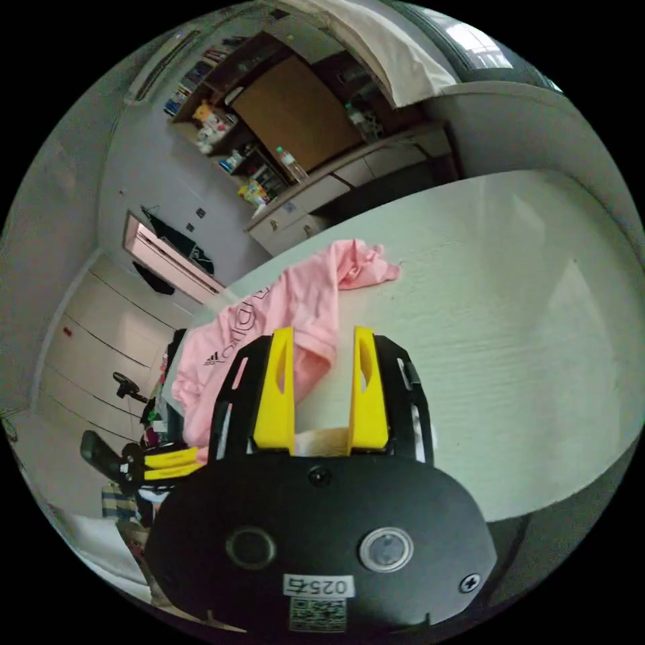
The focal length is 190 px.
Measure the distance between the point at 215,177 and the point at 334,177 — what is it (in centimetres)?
121.7

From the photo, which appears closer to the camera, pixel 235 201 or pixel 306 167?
pixel 306 167

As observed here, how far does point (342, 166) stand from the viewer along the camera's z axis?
793mm

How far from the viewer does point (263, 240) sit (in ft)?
4.13

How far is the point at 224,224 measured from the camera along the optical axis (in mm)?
1642

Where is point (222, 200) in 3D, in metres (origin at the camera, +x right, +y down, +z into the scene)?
(-0.996, -1.237, 1.410)

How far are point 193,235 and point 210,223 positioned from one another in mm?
354

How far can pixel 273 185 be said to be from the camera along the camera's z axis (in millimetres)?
1207

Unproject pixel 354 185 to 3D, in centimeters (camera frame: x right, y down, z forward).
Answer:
(16.0, -81.1, 87.7)

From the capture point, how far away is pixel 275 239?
1.25 meters

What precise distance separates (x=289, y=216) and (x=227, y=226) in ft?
3.44

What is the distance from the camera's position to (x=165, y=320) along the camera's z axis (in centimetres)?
287.0

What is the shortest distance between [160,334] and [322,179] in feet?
12.30

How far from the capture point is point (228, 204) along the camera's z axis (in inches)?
57.18

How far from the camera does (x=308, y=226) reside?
1.15m

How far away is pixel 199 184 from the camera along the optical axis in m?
1.24

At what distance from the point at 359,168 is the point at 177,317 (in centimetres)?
388.1

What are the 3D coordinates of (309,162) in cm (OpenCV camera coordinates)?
(-10.2, -103.0, 90.2)

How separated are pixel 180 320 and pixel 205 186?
9.116ft
